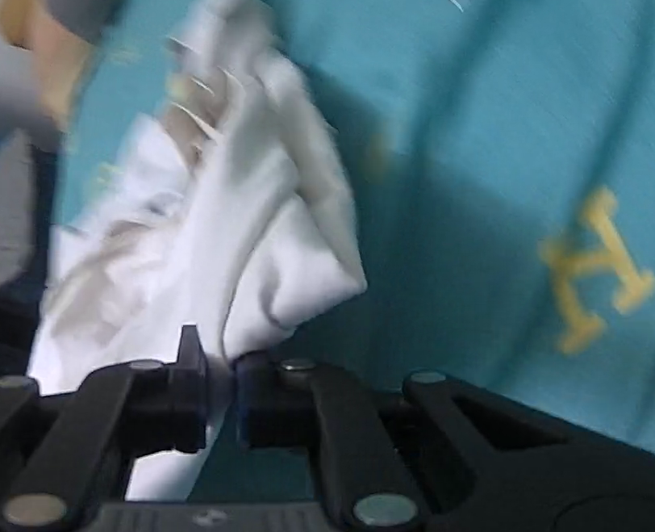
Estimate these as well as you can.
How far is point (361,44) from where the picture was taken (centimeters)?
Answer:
35.8 centimetres.
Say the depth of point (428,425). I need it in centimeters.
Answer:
8.6 centimetres.
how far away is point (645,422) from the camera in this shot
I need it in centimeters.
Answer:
17.9 centimetres.
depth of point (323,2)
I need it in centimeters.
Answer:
41.1 centimetres.
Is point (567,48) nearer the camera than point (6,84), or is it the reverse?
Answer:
Point (567,48).
